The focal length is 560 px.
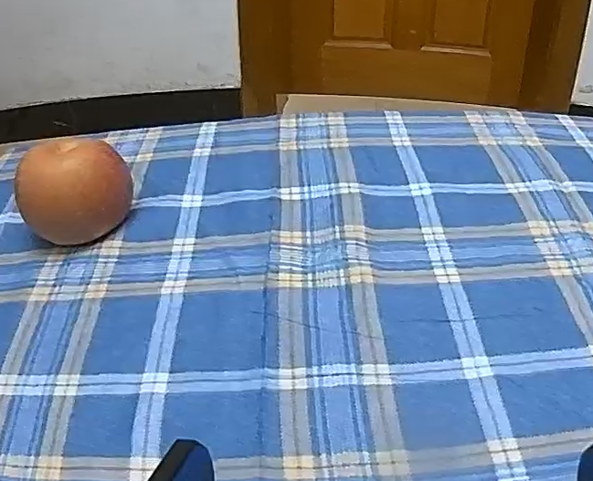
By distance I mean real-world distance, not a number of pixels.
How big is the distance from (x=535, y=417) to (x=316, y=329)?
0.113 metres

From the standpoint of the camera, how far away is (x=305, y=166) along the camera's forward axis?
1.302 ft

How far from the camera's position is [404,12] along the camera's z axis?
5.412ft

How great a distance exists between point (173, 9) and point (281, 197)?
4.390 feet

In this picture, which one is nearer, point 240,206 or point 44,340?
point 44,340

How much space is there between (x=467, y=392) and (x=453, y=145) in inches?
9.00

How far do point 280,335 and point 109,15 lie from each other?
153.0 cm

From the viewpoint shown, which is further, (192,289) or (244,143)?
(244,143)

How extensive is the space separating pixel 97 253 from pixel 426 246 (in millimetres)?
201

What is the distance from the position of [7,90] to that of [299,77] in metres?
0.988

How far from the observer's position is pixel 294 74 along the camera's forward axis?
1.814 m

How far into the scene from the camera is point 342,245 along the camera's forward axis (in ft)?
1.060

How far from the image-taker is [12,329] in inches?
11.47

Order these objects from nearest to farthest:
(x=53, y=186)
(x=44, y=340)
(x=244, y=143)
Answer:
(x=44, y=340) → (x=53, y=186) → (x=244, y=143)

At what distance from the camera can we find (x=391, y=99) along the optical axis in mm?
1803

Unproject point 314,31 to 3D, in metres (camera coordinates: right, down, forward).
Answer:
(0.039, -0.672, 1.724)

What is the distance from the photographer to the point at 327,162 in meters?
0.400

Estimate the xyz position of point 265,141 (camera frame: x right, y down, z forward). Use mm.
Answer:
(-25, -76, 431)

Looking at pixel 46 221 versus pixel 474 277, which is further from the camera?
pixel 46 221

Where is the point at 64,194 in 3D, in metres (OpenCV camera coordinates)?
(-0.139, -0.029, 0.315)

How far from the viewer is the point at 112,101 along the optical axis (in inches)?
66.10

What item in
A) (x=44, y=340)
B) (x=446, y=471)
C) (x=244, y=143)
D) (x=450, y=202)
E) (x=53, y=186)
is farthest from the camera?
(x=244, y=143)

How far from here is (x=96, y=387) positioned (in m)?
0.255
